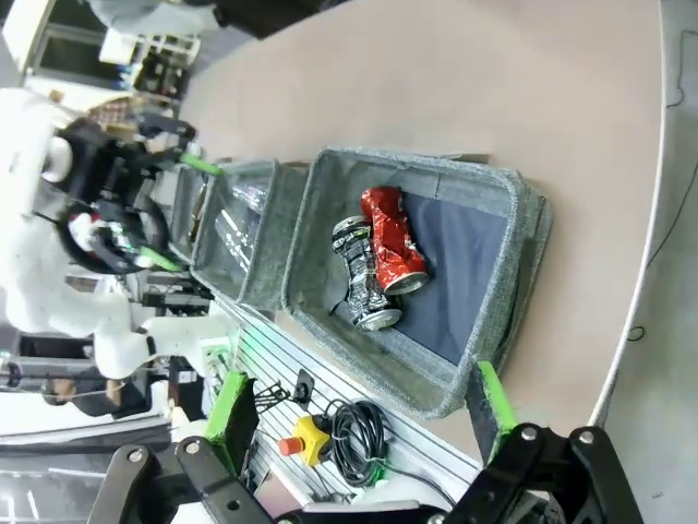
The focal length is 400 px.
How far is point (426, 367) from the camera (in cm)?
42.3
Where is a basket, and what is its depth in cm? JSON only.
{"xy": [327, 224], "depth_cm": 53.1}
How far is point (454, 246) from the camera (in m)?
0.41
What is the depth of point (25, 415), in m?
2.64
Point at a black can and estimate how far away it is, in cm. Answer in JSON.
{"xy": [361, 274], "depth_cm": 47.3}
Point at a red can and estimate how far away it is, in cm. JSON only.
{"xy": [393, 238], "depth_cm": 44.2}
